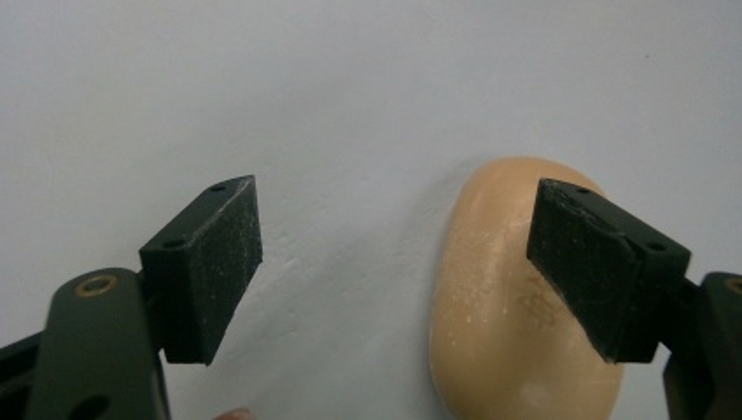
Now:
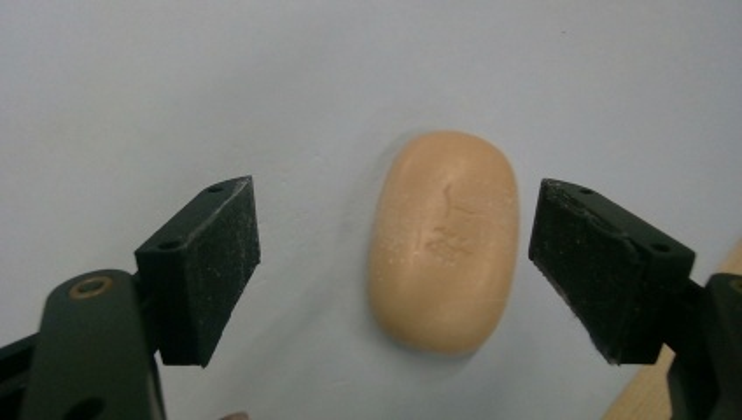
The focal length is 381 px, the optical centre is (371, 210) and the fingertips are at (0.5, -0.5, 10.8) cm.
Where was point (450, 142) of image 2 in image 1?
[526, 169]
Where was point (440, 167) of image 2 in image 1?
[514, 196]
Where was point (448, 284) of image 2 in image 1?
[543, 353]
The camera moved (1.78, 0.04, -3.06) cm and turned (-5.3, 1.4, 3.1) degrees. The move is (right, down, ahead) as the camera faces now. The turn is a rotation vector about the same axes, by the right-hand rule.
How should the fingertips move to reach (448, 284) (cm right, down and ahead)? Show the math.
Match in image 1: (543, 353)
Lens distortion: small
Corrected for the turn = (543, 353) rotated by (5.3, -1.4, -3.1) degrees = (533, 304)
Shift in x = 533 - 448 = 85 px
Pixels from centre = 533 - 371 = 162 px
Depth = (focal length * move right - pixels from centre * move ahead) / shift = (381 * 1.78 - 162 * (-3.06)) / 85 = (678.18 - (-495.72)) / 85 = 1173.9 / 85 = 13.8 cm
Right of the camera = (x - centre x) * depth / focal length = (448 - 371) * 13.8 / 381 = 2.8 cm
Down from the camera = (y - centre y) * depth / focal length = (284 - 210) * 13.8 / 381 = 2.7 cm
From the fingertips = (right, down, depth) - fingertips = (2.8, 2.7, 13.8) - (0.5, -0.5, 10.8) = (2.3, 3.2, 3.0) cm
Would the fingertips close on that exact spot? no
